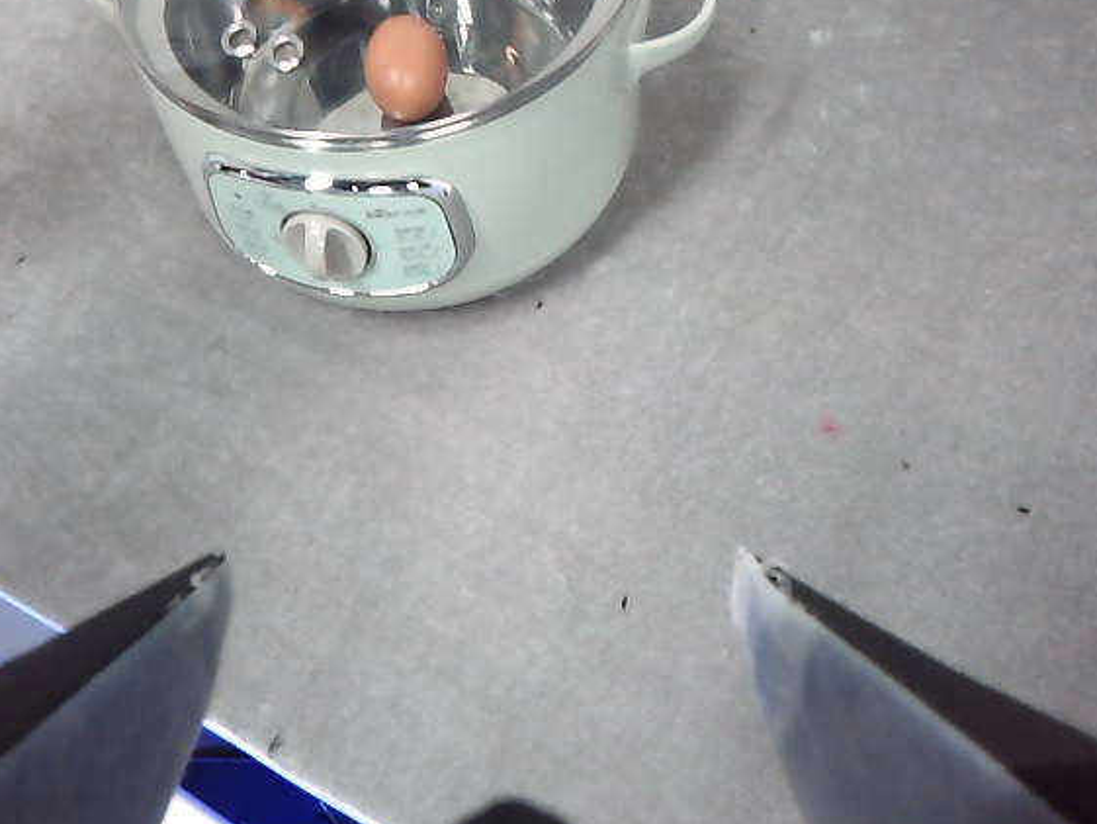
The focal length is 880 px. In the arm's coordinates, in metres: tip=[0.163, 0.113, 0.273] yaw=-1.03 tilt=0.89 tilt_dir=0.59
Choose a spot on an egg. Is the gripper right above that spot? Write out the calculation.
Egg: pixel (409, 61)
Where the gripper would land: (529, 789)
Error right in the picture ≈ -0.055 m
Error up in the picture ≈ 0.321 m
Picture right, in the arm's axes = (cos(yaw), sin(yaw)) = (cos(-1.03), sin(-1.03)) = (0.515, -0.857)
Picture up, in the arm's axes = (-sin(yaw), cos(yaw)) = (0.857, 0.515)
Move = error right * picture right + error up * picture up = -0.055 * (0.515, -0.857) + 0.321 * (0.857, 0.515) = (0.247, 0.212) m
New position = tip + move = (0.163, 0.113) + (0.247, 0.212) = (0.410, 0.325) m
Distance to move = sqrt(0.247^2 + 0.212^2) = 0.326 m
Lined up (within 0.02 m)? 0.326 >= 0.02, so no
